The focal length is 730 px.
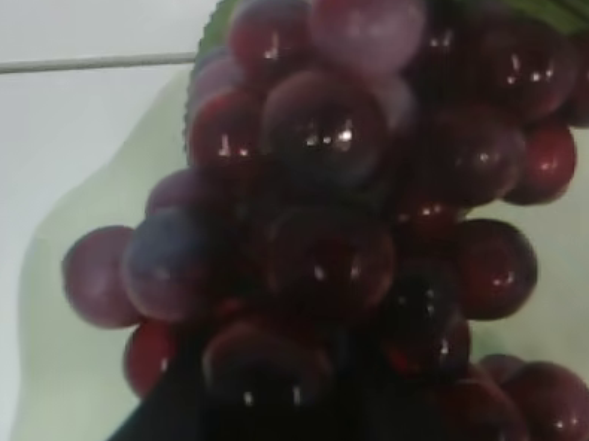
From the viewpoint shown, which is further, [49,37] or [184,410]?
[49,37]

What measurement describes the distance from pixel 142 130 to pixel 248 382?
0.199m

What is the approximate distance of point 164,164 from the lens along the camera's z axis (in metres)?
0.275

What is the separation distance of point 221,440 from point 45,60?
0.734ft

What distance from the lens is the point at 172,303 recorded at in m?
0.107

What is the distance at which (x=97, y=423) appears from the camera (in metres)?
0.263

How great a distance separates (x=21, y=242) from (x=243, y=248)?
18.6 cm

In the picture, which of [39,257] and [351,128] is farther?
[39,257]

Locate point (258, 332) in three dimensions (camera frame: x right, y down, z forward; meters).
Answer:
(-0.005, 0.015, 0.096)

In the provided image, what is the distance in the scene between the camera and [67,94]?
278 millimetres

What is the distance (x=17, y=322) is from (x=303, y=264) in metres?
0.198

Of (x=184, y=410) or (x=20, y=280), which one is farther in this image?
(x=20, y=280)

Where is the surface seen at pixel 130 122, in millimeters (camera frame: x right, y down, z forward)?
(-63, -37, 277)

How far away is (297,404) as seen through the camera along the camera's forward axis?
93 millimetres

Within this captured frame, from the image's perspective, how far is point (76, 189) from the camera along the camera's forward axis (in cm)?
27.3

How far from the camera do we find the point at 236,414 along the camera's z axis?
0.094 metres

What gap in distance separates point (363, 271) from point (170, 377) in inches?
1.18

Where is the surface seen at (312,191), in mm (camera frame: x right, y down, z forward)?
(3, -4, 104)

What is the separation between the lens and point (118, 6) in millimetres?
284

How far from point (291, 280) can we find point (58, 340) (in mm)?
189

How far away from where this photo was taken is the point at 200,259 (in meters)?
0.107
